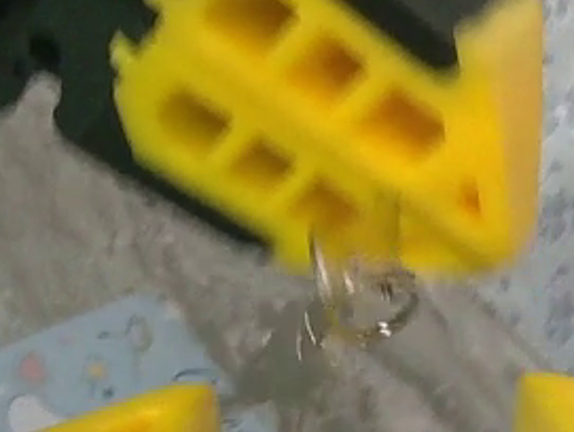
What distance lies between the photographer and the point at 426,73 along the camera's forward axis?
101mm

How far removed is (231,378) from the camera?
0.527m

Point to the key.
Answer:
(352, 299)

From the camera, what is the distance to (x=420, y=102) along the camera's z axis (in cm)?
10.4

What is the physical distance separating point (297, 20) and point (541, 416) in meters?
0.053

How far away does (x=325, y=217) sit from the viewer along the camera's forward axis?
12.4 centimetres

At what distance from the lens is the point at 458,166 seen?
109 mm

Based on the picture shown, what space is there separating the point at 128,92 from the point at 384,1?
0.125 feet

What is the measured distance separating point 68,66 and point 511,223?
66mm

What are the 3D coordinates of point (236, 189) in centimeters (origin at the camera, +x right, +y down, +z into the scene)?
(-0.7, -0.4, 12.0)

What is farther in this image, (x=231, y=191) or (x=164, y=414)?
(x=231, y=191)

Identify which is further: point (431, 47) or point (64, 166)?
point (64, 166)

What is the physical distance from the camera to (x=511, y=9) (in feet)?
0.368

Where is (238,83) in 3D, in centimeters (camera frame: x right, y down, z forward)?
(-0.6, -1.7, 10.7)

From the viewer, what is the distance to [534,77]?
0.119 m

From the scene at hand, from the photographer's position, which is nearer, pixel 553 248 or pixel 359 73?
pixel 359 73

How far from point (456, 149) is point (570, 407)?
0.038 metres

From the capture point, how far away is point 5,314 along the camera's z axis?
0.486m
